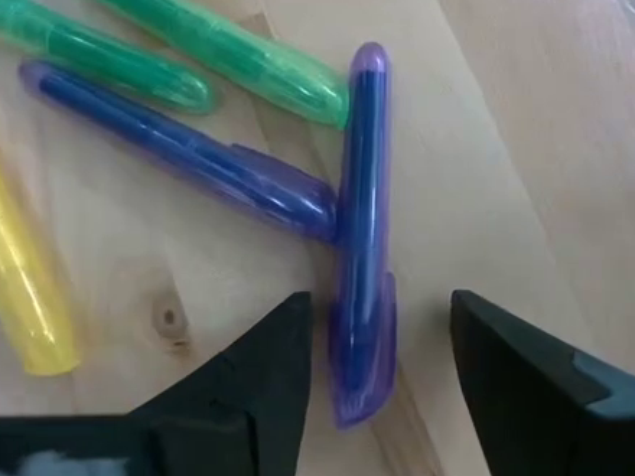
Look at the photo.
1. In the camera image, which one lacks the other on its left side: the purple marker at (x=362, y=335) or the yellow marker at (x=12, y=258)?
The yellow marker
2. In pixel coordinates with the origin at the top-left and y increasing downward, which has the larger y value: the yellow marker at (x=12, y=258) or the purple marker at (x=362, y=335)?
The purple marker
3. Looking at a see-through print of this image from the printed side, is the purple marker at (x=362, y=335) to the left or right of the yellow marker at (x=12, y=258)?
Right
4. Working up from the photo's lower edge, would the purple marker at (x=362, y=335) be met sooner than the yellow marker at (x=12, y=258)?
Yes
